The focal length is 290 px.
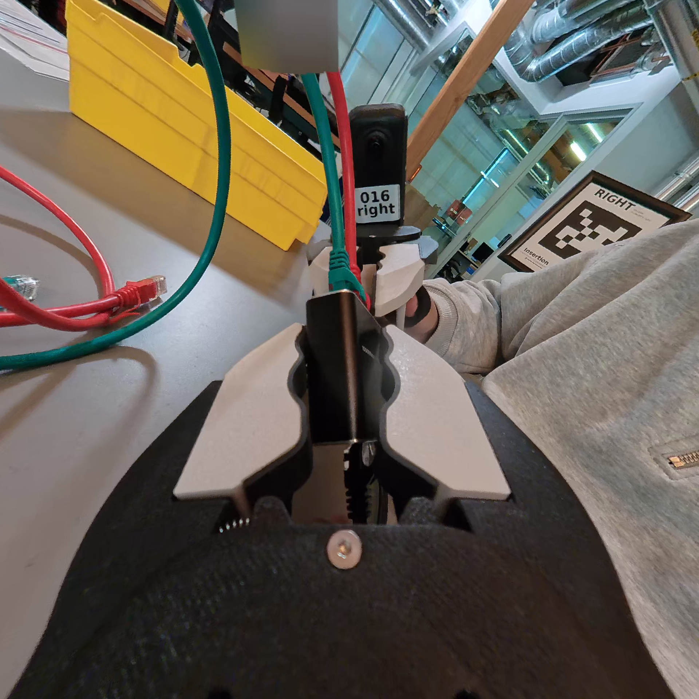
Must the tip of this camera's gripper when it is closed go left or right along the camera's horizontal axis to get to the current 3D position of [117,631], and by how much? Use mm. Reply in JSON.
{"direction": "left", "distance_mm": 31}

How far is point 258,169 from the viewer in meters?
0.340

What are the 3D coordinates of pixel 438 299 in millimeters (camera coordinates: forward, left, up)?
(346, -104, 59)

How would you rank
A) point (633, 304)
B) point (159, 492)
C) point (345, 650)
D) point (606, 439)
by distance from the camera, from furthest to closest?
point (633, 304), point (606, 439), point (159, 492), point (345, 650)

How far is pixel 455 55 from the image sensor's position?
404.2 cm

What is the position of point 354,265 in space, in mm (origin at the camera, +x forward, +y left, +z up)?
(144, -3, 41)

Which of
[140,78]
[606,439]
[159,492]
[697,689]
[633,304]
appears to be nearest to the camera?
[159,492]

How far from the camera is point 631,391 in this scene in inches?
9.48

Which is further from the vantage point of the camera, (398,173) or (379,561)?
(398,173)

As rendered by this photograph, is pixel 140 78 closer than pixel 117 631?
No

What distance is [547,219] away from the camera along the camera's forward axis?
0.816 meters

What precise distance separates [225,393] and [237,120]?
34.6cm

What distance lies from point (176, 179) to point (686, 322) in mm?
529

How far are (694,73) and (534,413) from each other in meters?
3.170

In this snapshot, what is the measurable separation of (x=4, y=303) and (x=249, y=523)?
0.115 metres

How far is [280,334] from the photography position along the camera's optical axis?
118mm

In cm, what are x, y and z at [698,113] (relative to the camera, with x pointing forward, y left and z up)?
(207.2, -246.6, 166.8)

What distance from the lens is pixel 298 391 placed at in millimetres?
101

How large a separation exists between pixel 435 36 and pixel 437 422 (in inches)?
243.50

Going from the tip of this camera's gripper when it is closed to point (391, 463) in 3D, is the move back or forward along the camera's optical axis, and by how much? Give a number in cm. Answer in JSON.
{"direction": "back", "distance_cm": 7.4}

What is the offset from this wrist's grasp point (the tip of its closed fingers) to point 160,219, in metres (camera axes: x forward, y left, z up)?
(0.137, 0.180, 0.115)

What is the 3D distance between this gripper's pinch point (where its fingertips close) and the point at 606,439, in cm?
24.2

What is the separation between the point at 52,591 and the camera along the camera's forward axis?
94 mm

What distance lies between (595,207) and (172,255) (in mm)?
988

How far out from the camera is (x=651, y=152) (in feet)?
7.741

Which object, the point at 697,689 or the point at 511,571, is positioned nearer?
the point at 511,571

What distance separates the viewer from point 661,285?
259mm
